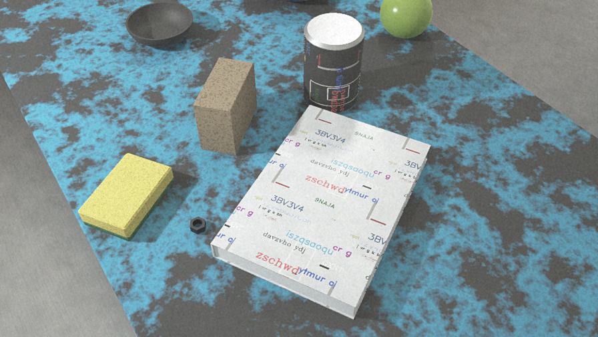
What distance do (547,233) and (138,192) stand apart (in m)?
0.45

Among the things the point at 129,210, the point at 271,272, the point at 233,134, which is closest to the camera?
the point at 271,272

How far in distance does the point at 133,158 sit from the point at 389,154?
0.979ft

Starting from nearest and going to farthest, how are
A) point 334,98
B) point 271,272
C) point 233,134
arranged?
point 271,272
point 233,134
point 334,98

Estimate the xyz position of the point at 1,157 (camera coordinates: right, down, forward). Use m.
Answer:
(-0.835, -0.031, 1.549)

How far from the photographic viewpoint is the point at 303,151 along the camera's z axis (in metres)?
0.65

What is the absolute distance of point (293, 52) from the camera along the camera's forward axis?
817mm

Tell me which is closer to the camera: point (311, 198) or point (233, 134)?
point (311, 198)

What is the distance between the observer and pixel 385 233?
573mm

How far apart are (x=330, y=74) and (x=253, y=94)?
10.4 cm

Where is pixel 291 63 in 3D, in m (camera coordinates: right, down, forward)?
(-0.011, -0.151, 0.799)

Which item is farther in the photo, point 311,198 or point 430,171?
point 430,171

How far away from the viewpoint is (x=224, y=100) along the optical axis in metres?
0.64

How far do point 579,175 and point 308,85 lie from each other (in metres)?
0.35

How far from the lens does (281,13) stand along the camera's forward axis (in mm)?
885

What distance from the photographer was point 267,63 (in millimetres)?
799

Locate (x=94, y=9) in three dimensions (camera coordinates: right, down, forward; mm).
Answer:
(-331, -258, 892)

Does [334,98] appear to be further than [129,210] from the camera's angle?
Yes

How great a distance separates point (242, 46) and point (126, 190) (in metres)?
0.32

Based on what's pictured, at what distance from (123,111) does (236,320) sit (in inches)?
13.48

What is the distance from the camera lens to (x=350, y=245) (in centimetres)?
56.4

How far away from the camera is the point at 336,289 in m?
0.53

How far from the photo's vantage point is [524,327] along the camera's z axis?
0.53 meters
